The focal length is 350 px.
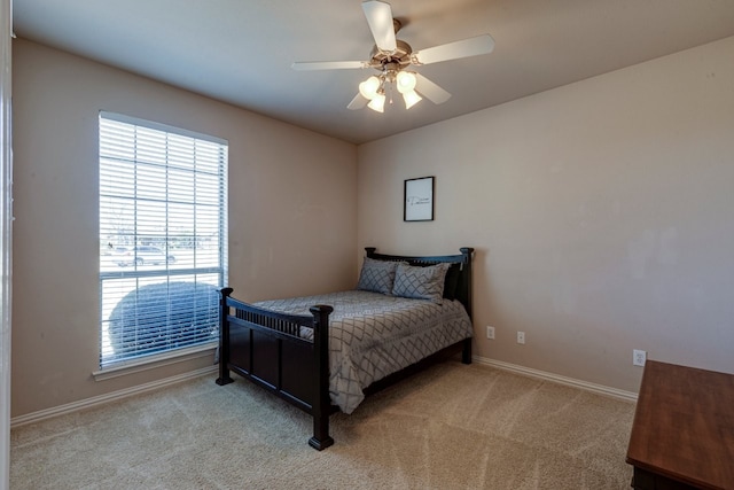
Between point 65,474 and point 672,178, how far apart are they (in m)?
4.18

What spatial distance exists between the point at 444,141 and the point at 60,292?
3572mm

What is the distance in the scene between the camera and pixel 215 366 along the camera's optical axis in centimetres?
324

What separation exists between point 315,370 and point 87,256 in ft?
6.22

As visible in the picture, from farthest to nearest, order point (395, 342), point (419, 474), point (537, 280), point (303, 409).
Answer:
point (537, 280) → point (395, 342) → point (303, 409) → point (419, 474)

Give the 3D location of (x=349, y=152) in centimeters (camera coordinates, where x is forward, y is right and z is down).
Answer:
(457, -23, -121)

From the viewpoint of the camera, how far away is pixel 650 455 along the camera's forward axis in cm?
108

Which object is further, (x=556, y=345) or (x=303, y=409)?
(x=556, y=345)

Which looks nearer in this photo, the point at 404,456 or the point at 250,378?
the point at 404,456

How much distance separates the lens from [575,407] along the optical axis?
2.56 m

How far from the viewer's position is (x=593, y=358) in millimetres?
2855

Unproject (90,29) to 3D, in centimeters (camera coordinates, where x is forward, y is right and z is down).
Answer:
(220, -174, -135)

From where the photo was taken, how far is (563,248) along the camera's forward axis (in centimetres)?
300

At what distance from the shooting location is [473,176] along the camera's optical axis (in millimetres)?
3570

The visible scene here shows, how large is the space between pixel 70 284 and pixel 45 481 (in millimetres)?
1249

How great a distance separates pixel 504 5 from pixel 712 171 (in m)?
1.83

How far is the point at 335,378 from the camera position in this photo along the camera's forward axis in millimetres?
2154

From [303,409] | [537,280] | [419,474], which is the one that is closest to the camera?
[419,474]

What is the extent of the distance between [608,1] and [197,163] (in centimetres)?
316

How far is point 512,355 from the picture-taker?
3322mm

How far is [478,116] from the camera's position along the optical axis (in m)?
3.50

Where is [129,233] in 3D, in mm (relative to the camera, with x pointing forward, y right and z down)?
(2742, -1864, -90)

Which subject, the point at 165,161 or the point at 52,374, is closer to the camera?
the point at 52,374
